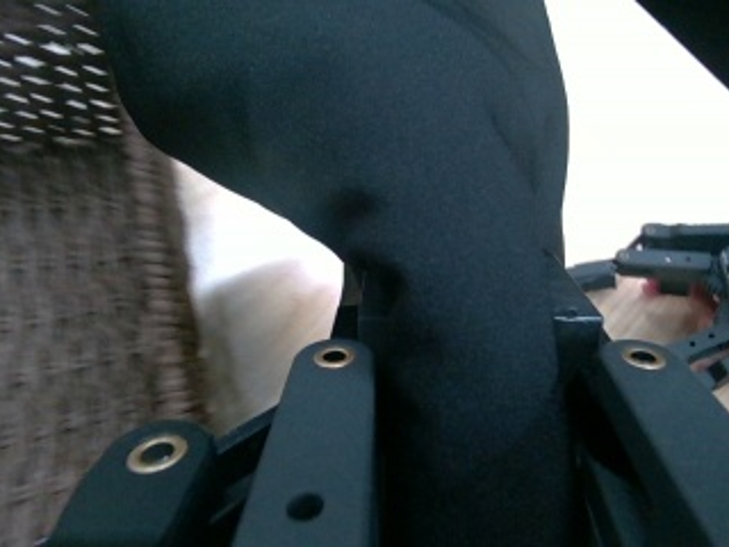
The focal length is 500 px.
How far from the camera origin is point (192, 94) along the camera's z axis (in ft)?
0.302

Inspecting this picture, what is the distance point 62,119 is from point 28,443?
0.153 metres

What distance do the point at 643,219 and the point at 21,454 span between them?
1.303 feet

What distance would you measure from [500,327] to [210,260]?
0.231 meters

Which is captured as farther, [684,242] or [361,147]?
[684,242]

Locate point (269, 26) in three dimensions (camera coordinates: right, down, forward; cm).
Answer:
(-1.5, -4.1, 8.3)

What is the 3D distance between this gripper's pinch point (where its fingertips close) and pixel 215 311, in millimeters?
185

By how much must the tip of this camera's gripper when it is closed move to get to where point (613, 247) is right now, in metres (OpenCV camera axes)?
(0.157, -0.026, 0.224)

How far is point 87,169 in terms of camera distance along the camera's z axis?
0.280m

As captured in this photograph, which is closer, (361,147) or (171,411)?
(361,147)

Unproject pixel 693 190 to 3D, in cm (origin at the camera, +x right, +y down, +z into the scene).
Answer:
(26.3, -6.7, 37.2)

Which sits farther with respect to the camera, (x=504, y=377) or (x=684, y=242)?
(x=684, y=242)

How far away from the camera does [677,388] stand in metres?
0.064

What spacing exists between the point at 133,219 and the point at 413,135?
0.780ft

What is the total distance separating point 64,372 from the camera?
24.6cm

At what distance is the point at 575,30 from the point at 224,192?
327mm

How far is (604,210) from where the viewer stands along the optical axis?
0.346 meters

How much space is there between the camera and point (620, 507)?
6.0 cm

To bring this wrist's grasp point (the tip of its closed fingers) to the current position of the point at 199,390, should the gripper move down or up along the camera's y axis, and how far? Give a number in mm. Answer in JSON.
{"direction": "down", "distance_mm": 50}

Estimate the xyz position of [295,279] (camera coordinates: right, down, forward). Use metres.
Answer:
(-0.038, 0.003, 0.283)

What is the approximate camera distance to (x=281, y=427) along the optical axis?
63mm

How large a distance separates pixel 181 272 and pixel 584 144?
0.297 metres

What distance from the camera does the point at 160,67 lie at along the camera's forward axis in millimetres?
93

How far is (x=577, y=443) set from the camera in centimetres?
7.3

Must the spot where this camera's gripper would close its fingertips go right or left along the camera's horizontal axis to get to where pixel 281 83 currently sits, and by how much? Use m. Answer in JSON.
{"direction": "left", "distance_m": 0.033}
